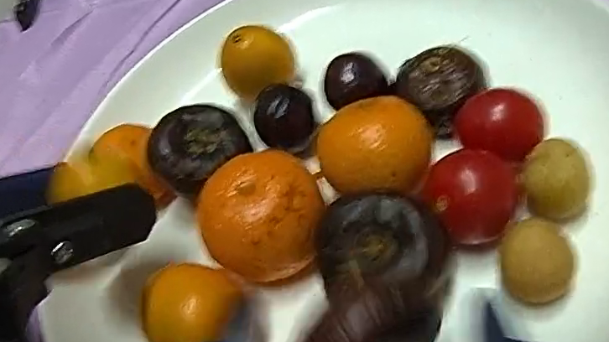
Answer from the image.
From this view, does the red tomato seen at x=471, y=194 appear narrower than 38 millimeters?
yes
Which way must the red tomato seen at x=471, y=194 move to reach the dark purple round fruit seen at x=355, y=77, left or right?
left
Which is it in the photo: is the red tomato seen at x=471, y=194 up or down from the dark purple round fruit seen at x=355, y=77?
down
